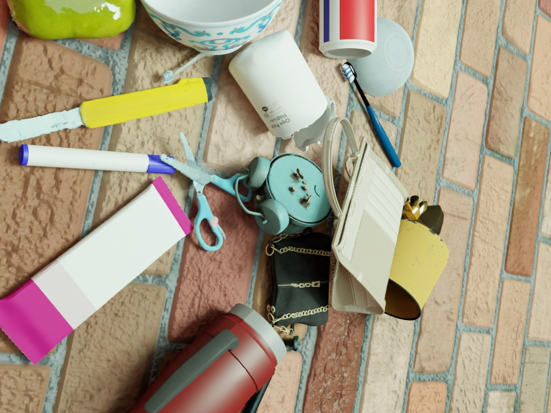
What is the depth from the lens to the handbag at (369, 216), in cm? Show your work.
Edge pixels: (345, 117), (357, 313)
True span across the line of sight ~ 21.6 cm
Span in pixels = sqrt((357 - 345)**2 + (313 - 117)**2) = 196 px
Focal length ~ 560 px
Depth = focal length * true span / span in pixels = 560 * 21.6 / 196 = 61.7 cm
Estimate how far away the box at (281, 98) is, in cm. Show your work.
Edge pixels: (255, 41), (318, 142)
True span across the line of sight ~ 13.3 cm
Span in pixels = sqrt((318 - 255)**2 + (142 - 41)**2) = 119 px
Depth = focal length * true span / span in pixels = 560 * 13.3 / 119 = 62.6 cm
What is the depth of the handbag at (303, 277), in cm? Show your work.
Edge pixels: (281, 234), (284, 339)
True span across the line of sight ~ 12.3 cm
Span in pixels = sqrt((284 - 281)**2 + (339 - 234)**2) = 105 px
Depth = focal length * true span / span in pixels = 560 * 12.3 / 105 = 65.6 cm
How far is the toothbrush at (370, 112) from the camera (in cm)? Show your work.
Edge pixels: (343, 63), (396, 167)
True span across the line of sight ~ 15.5 cm
Span in pixels = sqrt((396 - 343)**2 + (167 - 63)**2) = 117 px
Depth = focal length * true span / span in pixels = 560 * 15.5 / 117 = 74.2 cm
